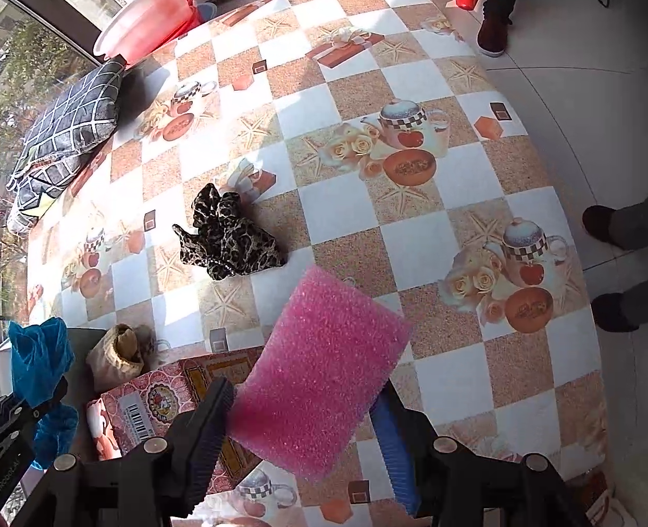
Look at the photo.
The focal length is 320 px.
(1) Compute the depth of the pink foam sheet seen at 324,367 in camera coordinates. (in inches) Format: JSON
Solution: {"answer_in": 4.1}
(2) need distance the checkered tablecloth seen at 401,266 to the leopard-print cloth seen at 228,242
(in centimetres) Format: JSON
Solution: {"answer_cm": 15.5}
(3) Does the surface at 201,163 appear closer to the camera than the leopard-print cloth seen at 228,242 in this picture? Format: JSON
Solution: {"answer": false}
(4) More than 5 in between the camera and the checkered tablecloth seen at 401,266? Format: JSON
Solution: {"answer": true}
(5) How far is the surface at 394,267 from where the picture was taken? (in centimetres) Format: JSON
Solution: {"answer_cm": 28.2}
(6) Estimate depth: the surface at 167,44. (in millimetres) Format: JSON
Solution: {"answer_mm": 408}
